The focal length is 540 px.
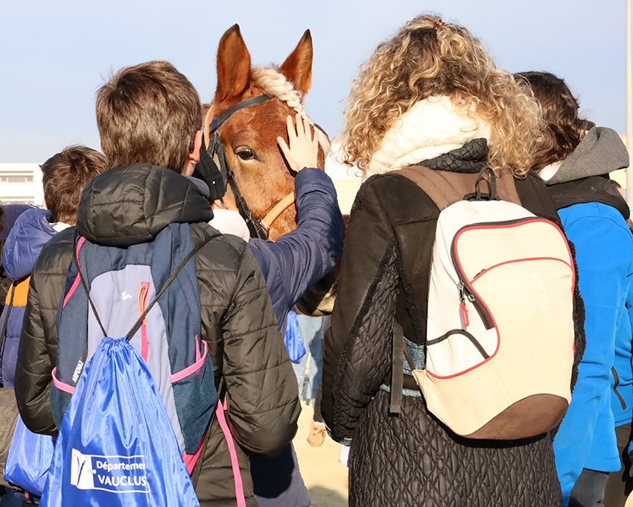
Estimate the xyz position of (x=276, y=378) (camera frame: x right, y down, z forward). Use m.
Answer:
(-0.11, 0.35, 1.50)

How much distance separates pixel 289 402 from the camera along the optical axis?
152 cm

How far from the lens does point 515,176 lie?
1784mm

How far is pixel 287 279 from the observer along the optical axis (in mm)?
1786

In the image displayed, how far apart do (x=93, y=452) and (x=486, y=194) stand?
4.22 feet

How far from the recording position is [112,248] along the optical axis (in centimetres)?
146

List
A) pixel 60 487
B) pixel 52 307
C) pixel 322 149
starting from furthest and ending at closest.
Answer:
pixel 322 149 > pixel 52 307 > pixel 60 487

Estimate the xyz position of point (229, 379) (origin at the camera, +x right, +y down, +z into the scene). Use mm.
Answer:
(-240, 347, 1487)

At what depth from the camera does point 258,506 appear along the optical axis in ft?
5.26

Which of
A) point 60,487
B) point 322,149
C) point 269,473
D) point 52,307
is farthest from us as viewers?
point 322,149

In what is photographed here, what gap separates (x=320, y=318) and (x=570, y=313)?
6.23m

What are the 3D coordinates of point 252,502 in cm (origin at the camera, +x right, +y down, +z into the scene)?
(-19, 73, 157)

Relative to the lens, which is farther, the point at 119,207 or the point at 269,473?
the point at 269,473

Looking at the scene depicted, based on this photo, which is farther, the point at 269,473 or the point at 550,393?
the point at 269,473

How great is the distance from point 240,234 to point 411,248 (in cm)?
60

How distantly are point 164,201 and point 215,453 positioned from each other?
0.72 meters

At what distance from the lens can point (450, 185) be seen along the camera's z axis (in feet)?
5.41

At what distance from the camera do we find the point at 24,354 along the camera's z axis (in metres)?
1.60

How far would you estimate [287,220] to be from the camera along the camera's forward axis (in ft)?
8.80

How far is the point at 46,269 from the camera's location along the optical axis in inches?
60.7

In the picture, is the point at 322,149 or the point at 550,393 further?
the point at 322,149

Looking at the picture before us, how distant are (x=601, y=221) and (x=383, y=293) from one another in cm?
106

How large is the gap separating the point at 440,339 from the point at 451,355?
0.06 meters
